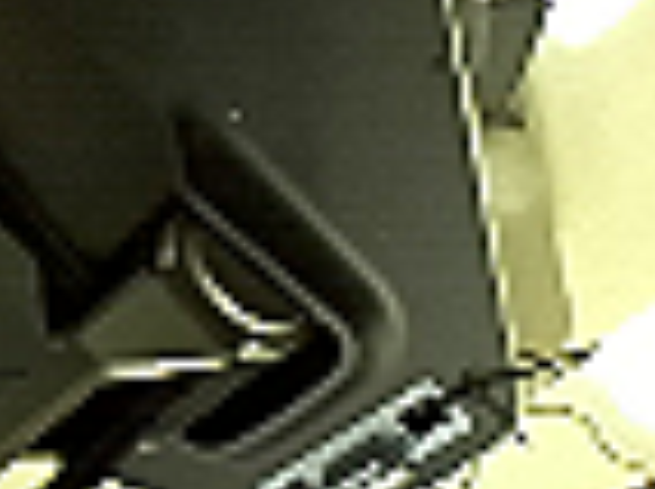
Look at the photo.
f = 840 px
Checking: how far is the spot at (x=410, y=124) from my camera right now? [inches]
About 21.6 inches.
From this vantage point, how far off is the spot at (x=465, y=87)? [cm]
About 52.8 centimeters.
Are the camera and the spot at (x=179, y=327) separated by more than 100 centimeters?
No.
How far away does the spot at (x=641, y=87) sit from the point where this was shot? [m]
About 0.809 meters.
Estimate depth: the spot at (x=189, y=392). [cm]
About 61.5 centimeters.
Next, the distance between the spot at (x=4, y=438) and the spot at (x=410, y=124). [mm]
About 322 millimeters.
